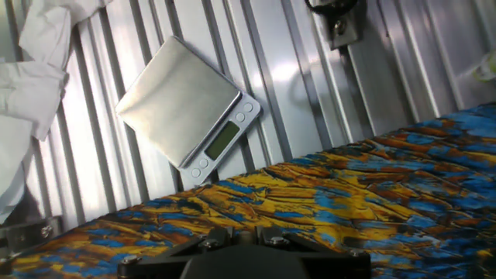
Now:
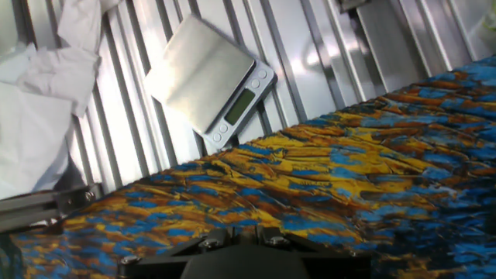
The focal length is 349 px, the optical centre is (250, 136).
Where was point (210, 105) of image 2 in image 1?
[190, 137]
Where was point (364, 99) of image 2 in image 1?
[351, 141]
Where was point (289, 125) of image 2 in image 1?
[273, 163]
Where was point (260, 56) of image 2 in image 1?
[245, 88]
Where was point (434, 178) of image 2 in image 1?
[418, 227]
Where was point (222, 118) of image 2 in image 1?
[203, 151]
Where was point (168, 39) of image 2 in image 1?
[146, 62]
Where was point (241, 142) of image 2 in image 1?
[221, 178]
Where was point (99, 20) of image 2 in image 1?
[68, 33]
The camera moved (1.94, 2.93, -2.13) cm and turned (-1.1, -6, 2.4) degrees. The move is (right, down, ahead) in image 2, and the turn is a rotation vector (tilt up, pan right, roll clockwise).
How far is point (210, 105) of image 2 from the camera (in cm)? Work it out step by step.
Match in image 1: (190, 137)
Lens distortion: small
Without the rotation = (190, 137) rotated by (1.1, 6, -2.4) degrees = (227, 132)
Disparity in y = 132 - 105 = 27 px
Pixels from centre = 132 - 136 = -4 px
Depth = (focal length · move down - pixels from centre · move ahead) / disparity = (349 · 2.93 - (-4) · (-2.13)) / 27 = (1022.57 - 8.52) / 27 = 1014.05 / 27 = 37.6 cm
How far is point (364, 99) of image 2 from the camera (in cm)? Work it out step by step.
Match in image 1: (351, 141)
Lens distortion: small
Without the rotation = (351, 141) rotated by (1.1, 6, -2.4) degrees = (392, 129)
Disparity in y = 129 - 99 = 30 px
Pixels from centre = 129 - 136 = -7 px
Depth = (focal length · move down - pixels from centre · move ahead) / disparity = (349 · 2.93 - (-7) · (-2.13)) / 30 = (1022.57 - 14.91) / 30 = 1007.66 / 30 = 33.6 cm
